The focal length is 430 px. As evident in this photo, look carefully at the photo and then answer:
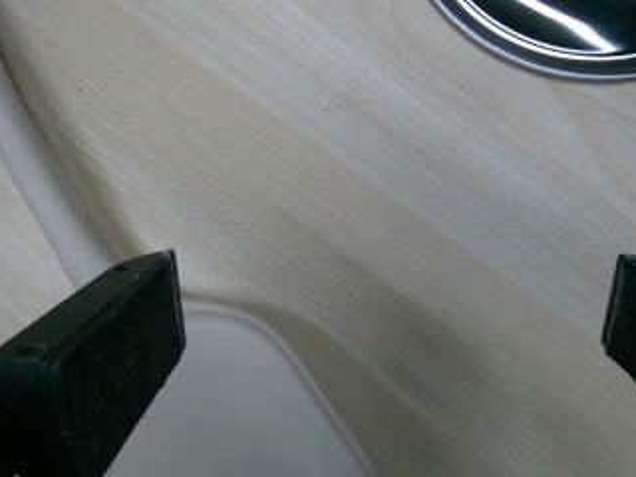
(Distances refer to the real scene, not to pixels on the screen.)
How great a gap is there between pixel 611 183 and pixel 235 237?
0.441ft

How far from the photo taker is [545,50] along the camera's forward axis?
0.149 m

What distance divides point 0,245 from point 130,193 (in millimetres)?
51

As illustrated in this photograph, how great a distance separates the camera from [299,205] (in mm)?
156

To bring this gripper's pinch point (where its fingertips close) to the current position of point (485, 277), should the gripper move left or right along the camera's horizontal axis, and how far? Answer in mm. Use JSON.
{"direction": "right", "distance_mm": 40}

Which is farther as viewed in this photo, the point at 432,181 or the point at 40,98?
the point at 40,98

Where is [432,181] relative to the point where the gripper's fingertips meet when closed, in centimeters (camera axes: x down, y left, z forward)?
(-2.7, -2.3, 4.0)

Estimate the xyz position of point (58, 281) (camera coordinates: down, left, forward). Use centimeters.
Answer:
(1.5, 9.3, 16.3)

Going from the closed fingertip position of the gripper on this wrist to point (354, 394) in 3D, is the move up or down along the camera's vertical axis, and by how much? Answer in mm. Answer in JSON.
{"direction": "down", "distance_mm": 47}

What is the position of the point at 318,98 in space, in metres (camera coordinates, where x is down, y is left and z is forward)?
(-0.052, -0.001, 0.159)

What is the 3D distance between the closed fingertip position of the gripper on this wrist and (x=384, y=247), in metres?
0.040

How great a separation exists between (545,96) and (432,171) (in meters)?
0.050

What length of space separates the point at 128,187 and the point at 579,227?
0.163 meters

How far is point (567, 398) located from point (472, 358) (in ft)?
0.112

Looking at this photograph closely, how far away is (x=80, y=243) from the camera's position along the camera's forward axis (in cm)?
16.1

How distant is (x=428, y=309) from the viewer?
0.482 ft

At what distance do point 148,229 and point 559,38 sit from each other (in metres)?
0.164

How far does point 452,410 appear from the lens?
14.2 cm

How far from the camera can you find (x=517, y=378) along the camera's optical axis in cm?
14.1

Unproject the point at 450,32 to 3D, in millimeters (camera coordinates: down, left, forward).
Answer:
(-76, -49, 156)

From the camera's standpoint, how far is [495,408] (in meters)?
0.141

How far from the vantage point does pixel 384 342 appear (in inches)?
5.80

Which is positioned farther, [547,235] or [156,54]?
[156,54]

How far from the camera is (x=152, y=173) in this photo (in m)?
0.164
